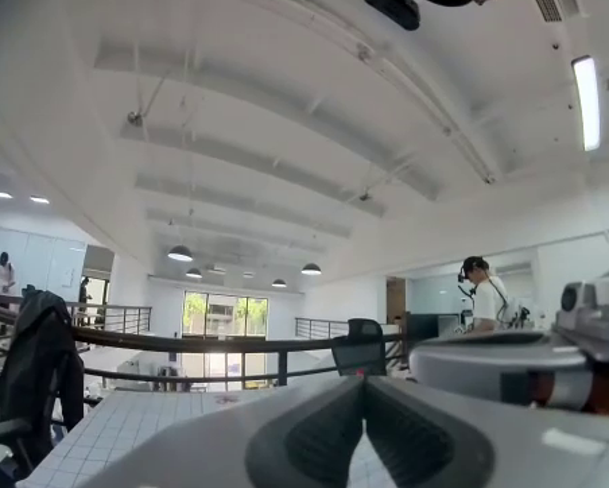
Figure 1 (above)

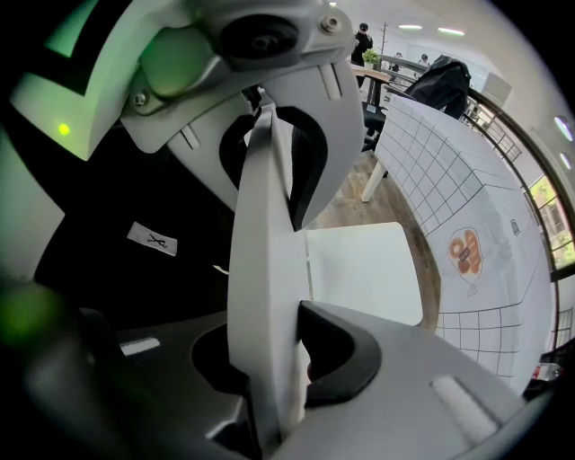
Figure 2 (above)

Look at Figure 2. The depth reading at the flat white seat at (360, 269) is 0.4 metres.
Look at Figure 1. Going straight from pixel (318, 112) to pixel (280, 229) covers 3.1 metres.
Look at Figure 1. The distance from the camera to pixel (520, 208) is 1.9 metres.
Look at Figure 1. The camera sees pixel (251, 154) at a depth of 3.3 metres.
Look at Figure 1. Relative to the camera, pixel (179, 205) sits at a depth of 4.2 metres.
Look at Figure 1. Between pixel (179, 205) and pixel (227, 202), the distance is 1.1 metres.
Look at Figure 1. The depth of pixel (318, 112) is 2.3 metres.
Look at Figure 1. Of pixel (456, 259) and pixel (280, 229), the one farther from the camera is pixel (280, 229).
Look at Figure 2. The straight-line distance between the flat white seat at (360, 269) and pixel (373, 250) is 0.1 metres.
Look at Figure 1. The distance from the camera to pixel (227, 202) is 4.1 metres.
